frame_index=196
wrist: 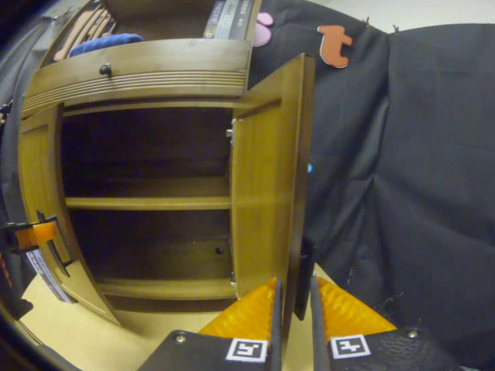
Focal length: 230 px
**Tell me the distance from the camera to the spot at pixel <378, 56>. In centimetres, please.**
Approximately 79.5 cm.

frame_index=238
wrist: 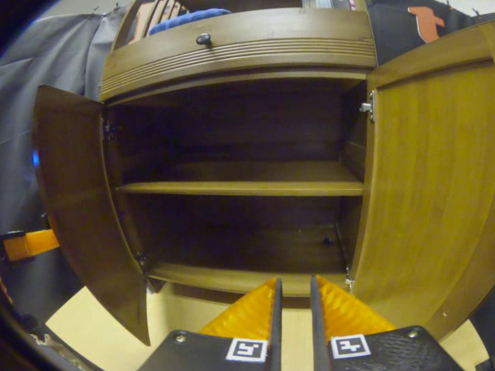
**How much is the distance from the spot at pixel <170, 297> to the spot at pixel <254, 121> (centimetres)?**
Approximately 63.6 cm.

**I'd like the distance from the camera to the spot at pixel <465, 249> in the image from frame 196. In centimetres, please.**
Approximately 43.2 cm.

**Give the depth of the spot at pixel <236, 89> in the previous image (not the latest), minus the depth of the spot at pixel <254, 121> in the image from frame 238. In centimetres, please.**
-25.5 cm.

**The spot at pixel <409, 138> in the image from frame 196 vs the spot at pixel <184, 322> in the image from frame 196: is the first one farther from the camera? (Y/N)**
Y.

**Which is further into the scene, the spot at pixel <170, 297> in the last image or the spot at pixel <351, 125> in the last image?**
The spot at pixel <170, 297> in the last image.

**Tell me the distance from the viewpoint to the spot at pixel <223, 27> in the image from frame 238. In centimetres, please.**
Approximately 29.6 cm.

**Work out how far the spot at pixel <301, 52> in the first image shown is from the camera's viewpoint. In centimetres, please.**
Approximately 79.1 cm.

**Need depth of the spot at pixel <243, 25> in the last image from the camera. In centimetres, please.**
Approximately 28.8 cm.

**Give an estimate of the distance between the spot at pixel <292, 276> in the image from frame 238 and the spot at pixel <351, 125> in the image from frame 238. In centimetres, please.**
Approximately 43.8 cm.

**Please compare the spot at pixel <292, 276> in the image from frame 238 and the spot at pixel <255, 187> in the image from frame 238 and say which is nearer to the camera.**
The spot at pixel <255, 187> in the image from frame 238.

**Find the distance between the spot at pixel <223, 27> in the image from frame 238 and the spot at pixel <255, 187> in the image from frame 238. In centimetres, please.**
Approximately 34.6 cm.

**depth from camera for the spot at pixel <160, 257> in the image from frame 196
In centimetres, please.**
Approximately 66.9 cm.

